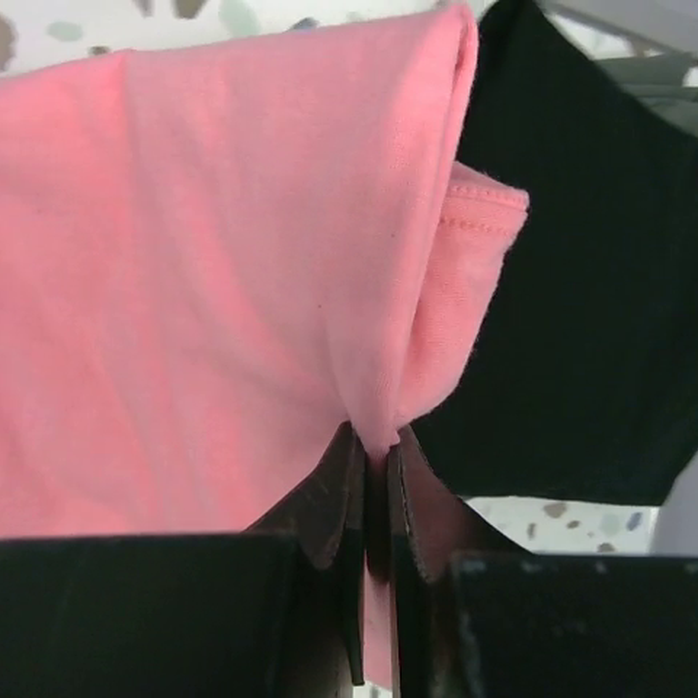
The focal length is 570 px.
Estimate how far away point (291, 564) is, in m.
0.041
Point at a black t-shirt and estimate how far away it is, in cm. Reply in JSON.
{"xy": [599, 377], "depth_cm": 35.2}
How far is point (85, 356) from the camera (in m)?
0.218
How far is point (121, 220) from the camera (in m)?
0.205
